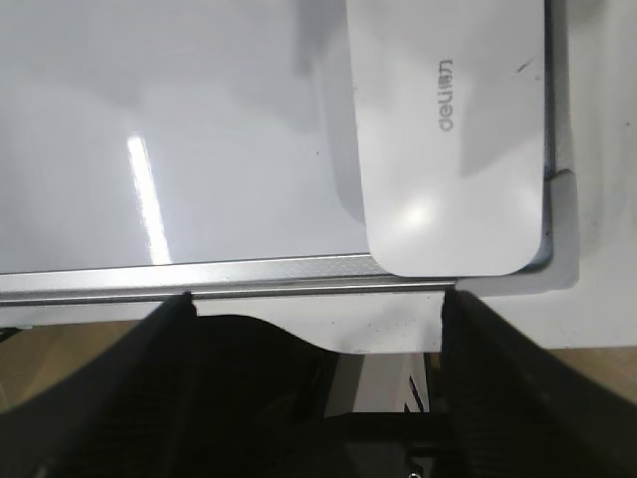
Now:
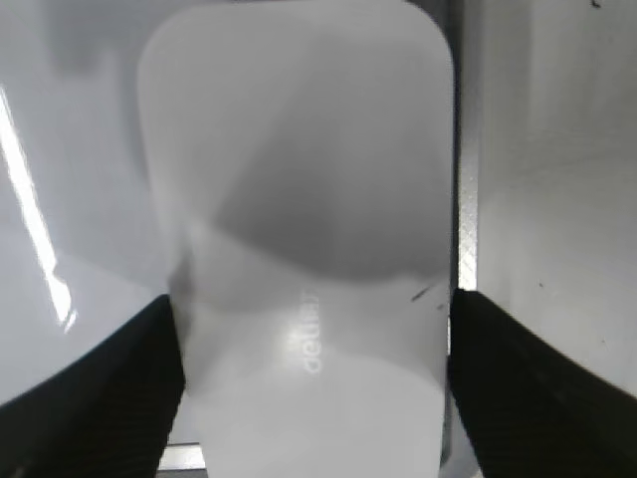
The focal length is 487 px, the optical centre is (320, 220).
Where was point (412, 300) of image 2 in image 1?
[517, 71]
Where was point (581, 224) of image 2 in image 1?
out of view
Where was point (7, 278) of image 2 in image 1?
[237, 121]
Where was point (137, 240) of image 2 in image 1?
[323, 89]
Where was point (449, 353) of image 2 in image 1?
[547, 122]
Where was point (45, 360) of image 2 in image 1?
[253, 186]
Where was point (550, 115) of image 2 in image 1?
out of view
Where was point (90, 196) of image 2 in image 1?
[296, 57]
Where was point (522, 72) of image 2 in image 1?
out of view
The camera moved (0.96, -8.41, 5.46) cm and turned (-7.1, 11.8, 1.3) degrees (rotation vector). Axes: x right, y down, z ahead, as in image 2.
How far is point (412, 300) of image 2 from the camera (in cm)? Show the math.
Match in image 1: (517, 71)
Lens distortion: small
Corrected for the turn = (517, 71) rotated by (7.1, -11.8, -1.3) degrees = (410, 10)
Shift in y = 10 - 300 = -290 px
Pixels from centre = 10 - 220 = -210 px
Depth = (focal length × move down - pixels from centre × move ahead) / shift = (487 × (-8.41) - (-210) × 5.46) / (-290) = (-4095.67 - (-1146.6)) / (-290) = -2949.07 / (-290) = 10.2 cm
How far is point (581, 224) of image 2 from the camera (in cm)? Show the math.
Match in image 1: out of view, so can't triangulate
Depth ≈ 14.1 cm
